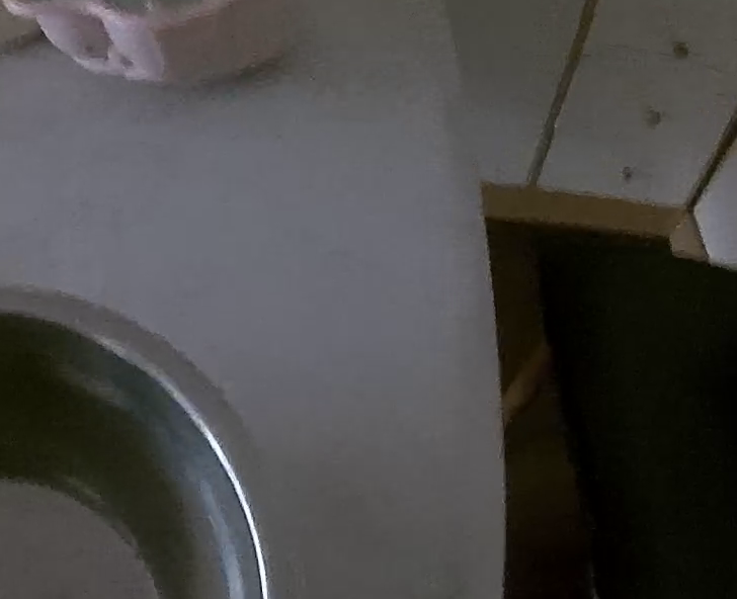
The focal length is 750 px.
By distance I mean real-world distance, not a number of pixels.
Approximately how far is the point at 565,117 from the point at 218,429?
3.539 feet

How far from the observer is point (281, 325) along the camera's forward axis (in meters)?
0.26

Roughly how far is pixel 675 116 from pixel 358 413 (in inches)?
41.64

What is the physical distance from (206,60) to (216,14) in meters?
0.03

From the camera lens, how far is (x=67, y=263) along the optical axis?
0.27m

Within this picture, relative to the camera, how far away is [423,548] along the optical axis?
221 mm

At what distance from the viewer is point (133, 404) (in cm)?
17.2

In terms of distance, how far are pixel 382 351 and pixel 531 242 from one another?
108.8 centimetres

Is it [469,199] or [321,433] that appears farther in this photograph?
[469,199]

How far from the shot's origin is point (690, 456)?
1.946 ft

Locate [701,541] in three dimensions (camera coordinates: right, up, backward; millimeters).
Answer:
(279, -180, -552)

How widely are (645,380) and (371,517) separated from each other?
0.47 metres

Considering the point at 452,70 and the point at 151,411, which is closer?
the point at 151,411

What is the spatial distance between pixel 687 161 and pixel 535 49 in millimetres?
363

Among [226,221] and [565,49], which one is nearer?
[226,221]

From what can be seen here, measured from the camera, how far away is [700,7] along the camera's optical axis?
3.067 ft

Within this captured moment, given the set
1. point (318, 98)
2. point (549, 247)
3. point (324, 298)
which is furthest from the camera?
point (549, 247)

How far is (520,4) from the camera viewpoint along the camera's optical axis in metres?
0.96

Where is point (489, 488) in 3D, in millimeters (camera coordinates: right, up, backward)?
(40, -59, -236)

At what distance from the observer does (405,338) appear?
263 mm

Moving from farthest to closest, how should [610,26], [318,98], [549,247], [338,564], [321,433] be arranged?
[610,26] → [549,247] → [318,98] → [321,433] → [338,564]

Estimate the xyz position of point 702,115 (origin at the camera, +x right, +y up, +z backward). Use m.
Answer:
(0.536, 0.315, -1.105)

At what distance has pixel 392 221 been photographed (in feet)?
0.96
